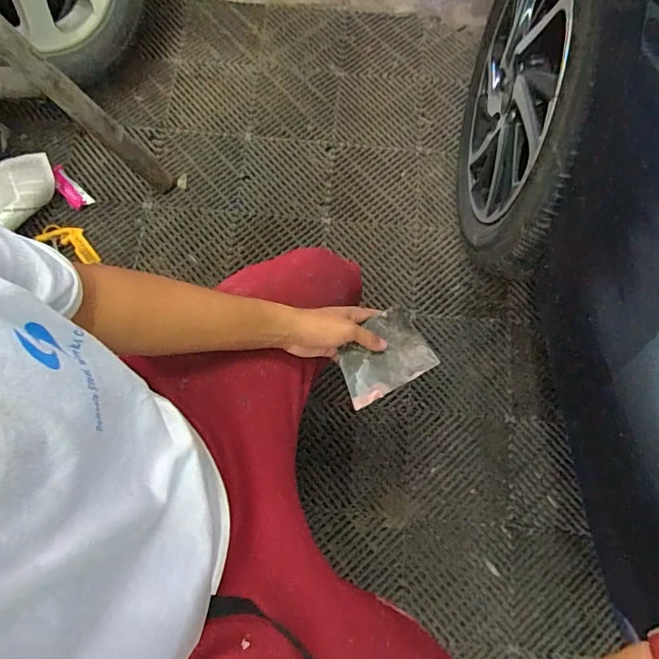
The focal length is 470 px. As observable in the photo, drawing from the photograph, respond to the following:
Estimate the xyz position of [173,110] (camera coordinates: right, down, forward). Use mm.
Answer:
(-371, -520, 1114)

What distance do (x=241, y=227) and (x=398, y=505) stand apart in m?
0.664

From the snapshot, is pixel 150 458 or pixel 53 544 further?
pixel 150 458

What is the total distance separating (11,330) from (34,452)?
83 millimetres

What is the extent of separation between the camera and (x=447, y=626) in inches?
32.72

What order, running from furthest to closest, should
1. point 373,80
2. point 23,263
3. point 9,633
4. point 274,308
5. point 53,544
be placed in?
point 373,80 > point 274,308 > point 23,263 > point 53,544 > point 9,633

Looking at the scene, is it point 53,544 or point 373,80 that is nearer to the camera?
point 53,544

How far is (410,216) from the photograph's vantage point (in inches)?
41.33

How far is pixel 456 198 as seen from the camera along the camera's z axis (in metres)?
1.067

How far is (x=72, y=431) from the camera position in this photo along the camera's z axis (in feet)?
1.025

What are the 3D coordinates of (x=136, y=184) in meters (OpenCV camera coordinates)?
(-0.433, -0.326, 1.052)

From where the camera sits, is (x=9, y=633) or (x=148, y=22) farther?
(x=148, y=22)

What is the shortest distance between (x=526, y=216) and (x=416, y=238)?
38.1cm

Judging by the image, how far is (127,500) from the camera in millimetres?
363

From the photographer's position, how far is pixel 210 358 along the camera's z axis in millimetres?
602

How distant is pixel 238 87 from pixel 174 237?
421mm

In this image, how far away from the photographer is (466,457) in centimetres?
92.3

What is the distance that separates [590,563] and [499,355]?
416 mm

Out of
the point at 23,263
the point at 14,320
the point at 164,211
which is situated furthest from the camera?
the point at 164,211

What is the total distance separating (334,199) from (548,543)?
0.824m

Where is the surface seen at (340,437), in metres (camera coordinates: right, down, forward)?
(0.021, 0.214, 0.927)

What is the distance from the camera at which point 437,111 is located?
3.701ft

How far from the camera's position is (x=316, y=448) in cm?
92.4
